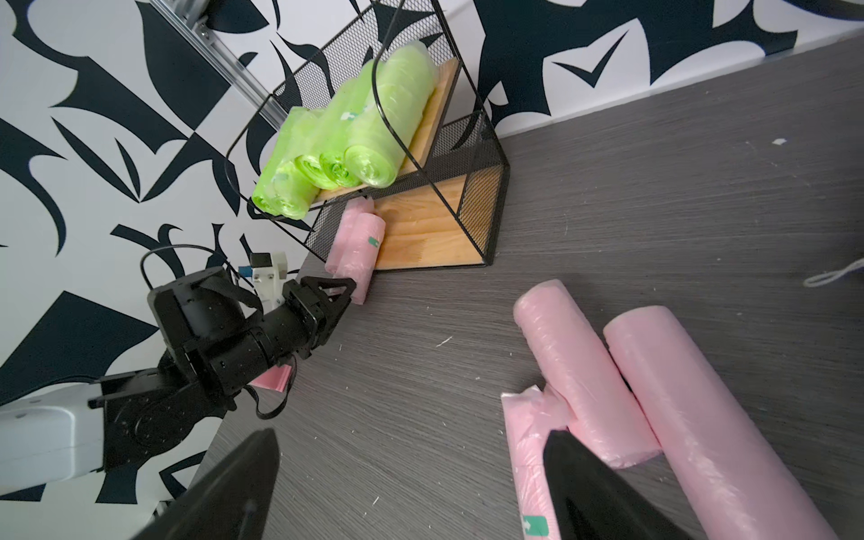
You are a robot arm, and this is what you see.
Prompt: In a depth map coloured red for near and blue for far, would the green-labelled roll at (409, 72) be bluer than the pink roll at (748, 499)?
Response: yes

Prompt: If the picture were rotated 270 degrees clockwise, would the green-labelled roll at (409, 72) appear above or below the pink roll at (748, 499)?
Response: below

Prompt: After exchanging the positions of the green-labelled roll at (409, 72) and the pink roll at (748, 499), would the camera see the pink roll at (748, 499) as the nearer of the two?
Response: no

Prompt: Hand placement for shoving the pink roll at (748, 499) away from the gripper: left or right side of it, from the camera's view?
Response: left

